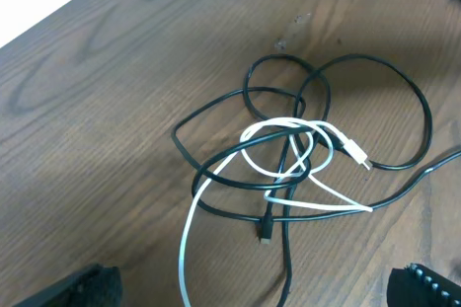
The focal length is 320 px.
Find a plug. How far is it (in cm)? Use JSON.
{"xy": [354, 150], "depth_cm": 33.3}
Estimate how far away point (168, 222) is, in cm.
30.3
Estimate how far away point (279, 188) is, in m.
0.312
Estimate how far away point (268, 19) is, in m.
0.439
